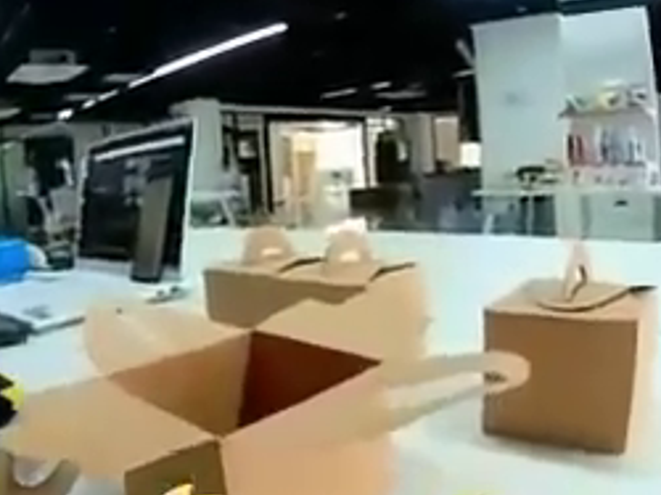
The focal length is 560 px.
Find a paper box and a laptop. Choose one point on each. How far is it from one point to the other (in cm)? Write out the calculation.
Paper box: pixel (247, 292), depth ≈ 49.8 cm
Laptop: pixel (136, 176), depth ≈ 88.4 cm
Difference across the image ≈ 29.6 cm
Depth difference = 88.4 - 49.8 = 38.6 cm
Distance = √(difference across the image² + depth difference²) = √(29.6² + 38.6²) = 48.6 cm
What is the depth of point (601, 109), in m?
3.647
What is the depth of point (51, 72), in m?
4.998
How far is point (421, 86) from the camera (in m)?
5.429
